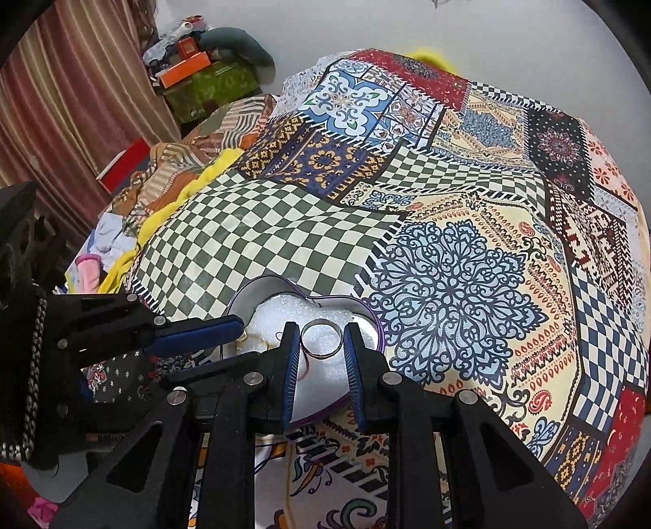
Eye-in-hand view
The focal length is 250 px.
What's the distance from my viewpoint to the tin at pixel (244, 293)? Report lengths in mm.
Approximately 165mm.
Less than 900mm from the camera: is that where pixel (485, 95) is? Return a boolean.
True
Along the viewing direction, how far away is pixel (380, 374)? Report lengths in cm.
Approximately 8.2cm.
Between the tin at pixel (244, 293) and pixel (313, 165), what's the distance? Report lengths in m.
Approximately 0.209m.
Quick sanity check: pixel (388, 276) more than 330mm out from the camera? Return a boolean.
False
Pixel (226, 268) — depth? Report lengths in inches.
Approximately 8.5in.
